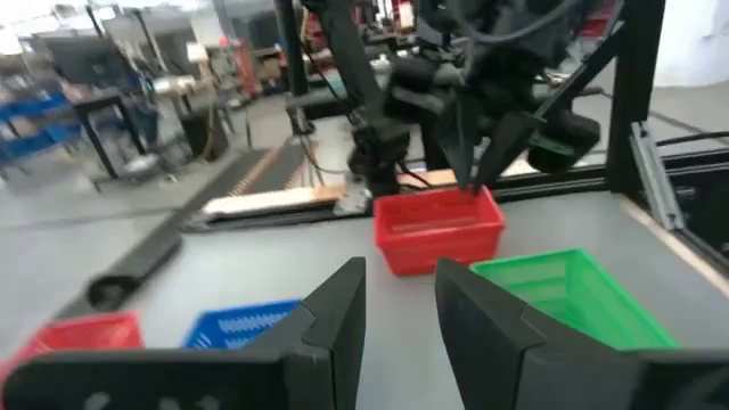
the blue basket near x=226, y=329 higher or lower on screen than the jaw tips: lower
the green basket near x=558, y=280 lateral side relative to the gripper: right
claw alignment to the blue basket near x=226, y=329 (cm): 15.8 left, then 19.2 down
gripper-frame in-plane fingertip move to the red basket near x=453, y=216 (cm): 11.3 right, then 13.8 down
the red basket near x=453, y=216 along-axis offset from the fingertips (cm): 40.2
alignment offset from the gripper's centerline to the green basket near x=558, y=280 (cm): 18.2 right, then 14.0 down
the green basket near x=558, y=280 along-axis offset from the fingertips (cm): 22.8
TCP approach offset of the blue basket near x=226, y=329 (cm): 21.8
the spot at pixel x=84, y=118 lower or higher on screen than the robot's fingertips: higher
